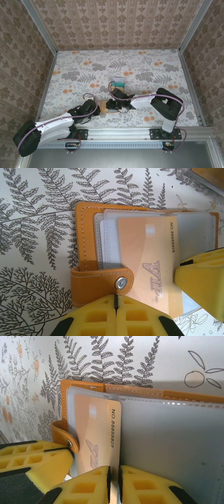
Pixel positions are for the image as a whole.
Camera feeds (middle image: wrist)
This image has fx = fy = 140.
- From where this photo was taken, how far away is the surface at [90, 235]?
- 3.5 inches.
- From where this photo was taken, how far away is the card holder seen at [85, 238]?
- 3.5 inches.
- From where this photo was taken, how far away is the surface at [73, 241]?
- 3.6 inches.
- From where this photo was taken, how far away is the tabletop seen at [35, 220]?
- 3.2 inches.
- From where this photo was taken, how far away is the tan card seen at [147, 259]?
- 4.1 inches.
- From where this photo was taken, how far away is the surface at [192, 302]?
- 5.0 inches.
